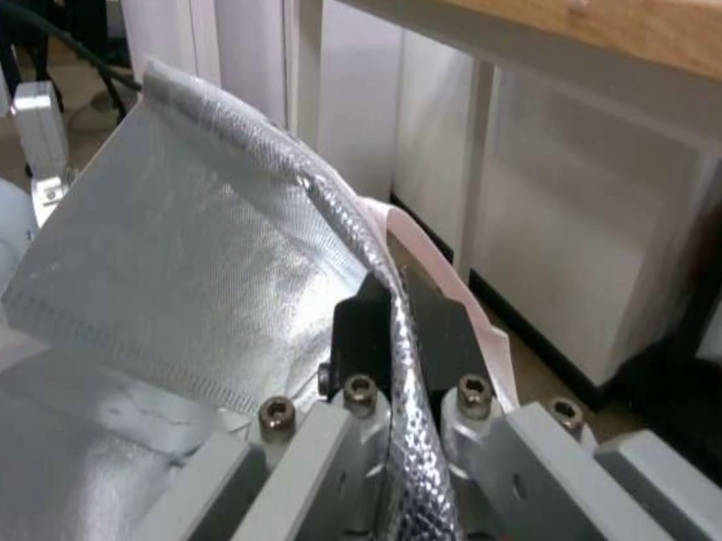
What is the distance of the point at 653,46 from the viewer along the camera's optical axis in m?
0.186

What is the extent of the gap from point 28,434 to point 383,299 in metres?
0.171

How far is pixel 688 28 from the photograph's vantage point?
0.564 ft

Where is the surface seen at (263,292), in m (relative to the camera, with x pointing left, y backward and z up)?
(0.039, -0.169, -0.007)

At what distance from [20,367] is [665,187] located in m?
0.984

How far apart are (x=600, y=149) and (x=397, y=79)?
2.288 ft

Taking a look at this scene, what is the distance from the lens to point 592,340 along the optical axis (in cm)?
101.5

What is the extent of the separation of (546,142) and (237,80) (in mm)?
817

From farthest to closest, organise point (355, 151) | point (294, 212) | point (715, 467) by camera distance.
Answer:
point (355, 151) → point (715, 467) → point (294, 212)

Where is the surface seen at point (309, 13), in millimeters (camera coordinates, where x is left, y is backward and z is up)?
(88, -717, 328)

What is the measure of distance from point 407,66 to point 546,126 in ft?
1.896

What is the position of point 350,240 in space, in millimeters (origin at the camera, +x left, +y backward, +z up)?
(3, -135, 7)

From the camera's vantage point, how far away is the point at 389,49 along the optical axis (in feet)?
4.425

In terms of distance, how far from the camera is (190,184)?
16.6 cm

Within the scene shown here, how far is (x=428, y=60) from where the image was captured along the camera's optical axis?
52.86 inches

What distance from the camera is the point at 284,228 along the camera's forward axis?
161mm

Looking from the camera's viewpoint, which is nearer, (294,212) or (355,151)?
(294,212)

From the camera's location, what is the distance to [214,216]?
0.168 meters

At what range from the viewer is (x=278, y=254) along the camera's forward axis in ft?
0.544

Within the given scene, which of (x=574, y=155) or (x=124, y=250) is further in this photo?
(x=574, y=155)

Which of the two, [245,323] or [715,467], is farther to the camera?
[715,467]

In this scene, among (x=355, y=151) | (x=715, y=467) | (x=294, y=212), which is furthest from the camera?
(x=355, y=151)

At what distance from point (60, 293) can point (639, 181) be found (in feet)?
3.206
